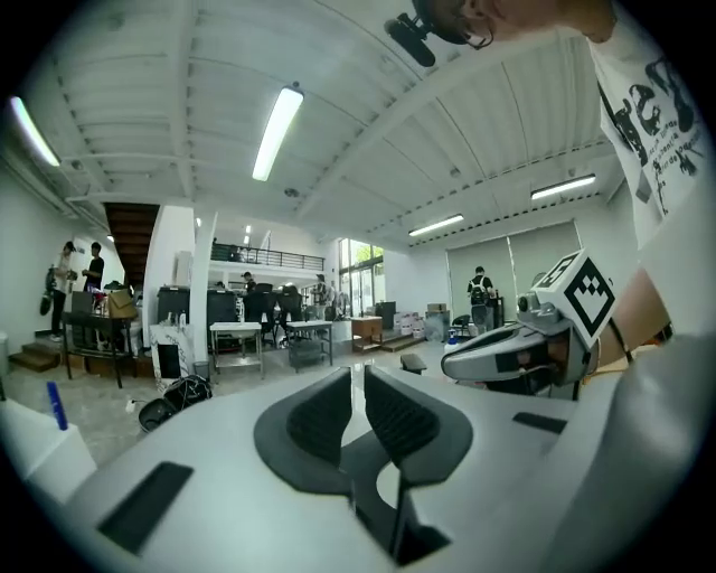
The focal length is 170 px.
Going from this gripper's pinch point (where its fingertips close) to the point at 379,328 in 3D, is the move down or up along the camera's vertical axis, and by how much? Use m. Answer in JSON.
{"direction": "down", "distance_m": 1.073}

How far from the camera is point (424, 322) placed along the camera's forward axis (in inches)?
199.24

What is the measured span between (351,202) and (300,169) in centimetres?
125.6

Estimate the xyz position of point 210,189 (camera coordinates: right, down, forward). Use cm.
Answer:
(-260.5, -168.7, 218.7)

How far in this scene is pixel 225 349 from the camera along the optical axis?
240.1cm

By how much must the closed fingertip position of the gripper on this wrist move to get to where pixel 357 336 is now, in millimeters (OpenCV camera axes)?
(-21, 1222, 3941)

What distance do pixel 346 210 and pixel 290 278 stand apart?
5484 mm

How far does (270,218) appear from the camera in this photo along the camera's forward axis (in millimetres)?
3052

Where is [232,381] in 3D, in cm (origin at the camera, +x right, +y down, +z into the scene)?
(-196.1, 150.7, 206.2)

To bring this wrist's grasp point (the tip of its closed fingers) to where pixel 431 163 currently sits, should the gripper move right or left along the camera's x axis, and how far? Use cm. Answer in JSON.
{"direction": "right", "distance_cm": 110.2}

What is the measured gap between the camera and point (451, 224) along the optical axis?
428.8cm

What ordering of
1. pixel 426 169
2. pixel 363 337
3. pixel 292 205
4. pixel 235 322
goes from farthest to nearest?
pixel 363 337 → pixel 292 205 → pixel 235 322 → pixel 426 169

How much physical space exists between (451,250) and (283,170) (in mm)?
5252

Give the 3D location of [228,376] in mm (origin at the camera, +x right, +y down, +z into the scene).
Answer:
(-2125, 1517, 2176)

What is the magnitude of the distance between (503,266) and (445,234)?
206.2cm

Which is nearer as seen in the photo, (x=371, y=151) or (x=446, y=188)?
(x=371, y=151)

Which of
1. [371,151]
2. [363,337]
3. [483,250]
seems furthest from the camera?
[483,250]

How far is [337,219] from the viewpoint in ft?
12.889

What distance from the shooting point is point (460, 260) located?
4.968m

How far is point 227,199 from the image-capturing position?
2.460m

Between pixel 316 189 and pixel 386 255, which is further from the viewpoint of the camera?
pixel 386 255

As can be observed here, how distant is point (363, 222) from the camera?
13.507 ft

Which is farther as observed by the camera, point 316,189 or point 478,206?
point 478,206

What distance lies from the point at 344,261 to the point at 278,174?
500.9 centimetres

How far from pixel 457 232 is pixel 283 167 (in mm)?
5111

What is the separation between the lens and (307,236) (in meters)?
7.546

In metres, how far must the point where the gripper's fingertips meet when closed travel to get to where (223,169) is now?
3.235
